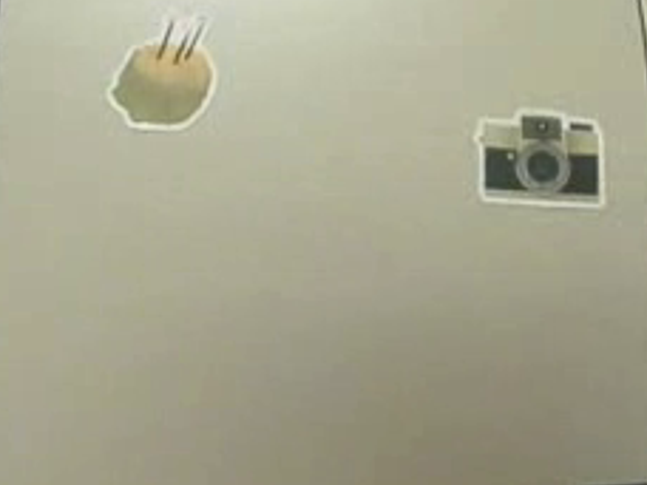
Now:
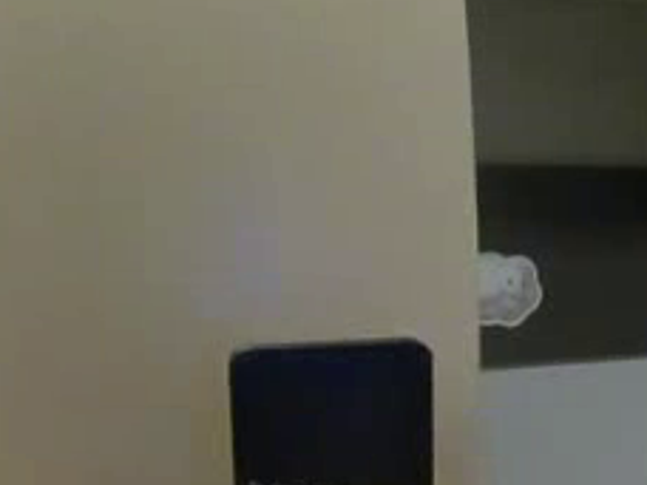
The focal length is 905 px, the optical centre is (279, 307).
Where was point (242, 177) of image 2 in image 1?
[560, 398]
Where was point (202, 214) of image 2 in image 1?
[541, 416]
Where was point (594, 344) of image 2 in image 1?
out of view
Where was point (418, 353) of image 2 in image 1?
out of view
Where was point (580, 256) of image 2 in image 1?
out of view
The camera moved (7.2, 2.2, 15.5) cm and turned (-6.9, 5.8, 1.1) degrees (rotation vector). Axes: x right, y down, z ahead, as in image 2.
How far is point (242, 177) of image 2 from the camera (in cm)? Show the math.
Match in image 1: (560, 398)
Lens distortion: too large to triangulate
Estimated depth ~ 15.2 cm
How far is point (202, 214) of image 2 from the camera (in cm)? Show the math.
Match in image 1: (541, 416)
Lens distortion: too large to triangulate
Estimated depth ~ 15.2 cm
